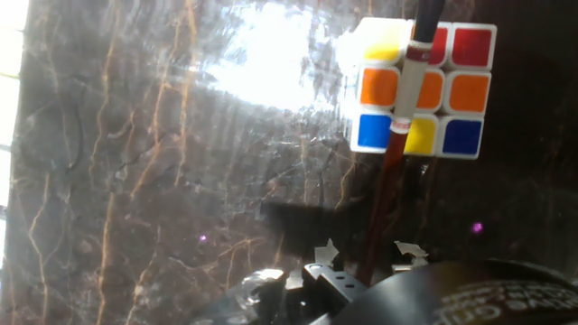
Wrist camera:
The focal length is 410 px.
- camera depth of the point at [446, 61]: 16.9 cm.
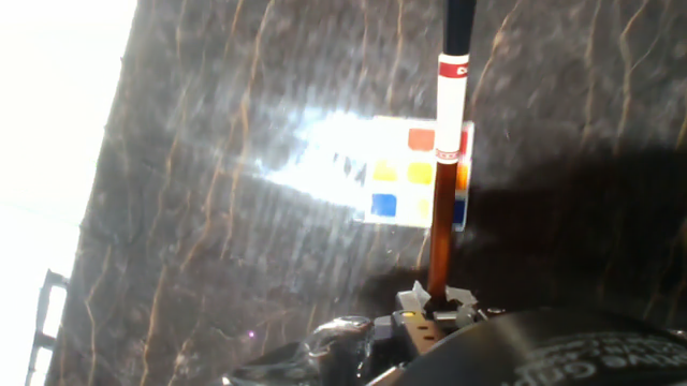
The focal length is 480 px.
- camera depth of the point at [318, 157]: 32.3 cm.
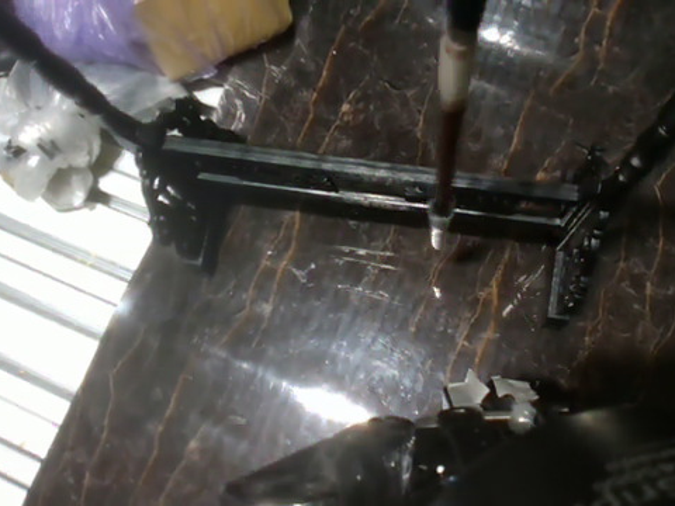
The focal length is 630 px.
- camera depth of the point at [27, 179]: 43.7 cm.
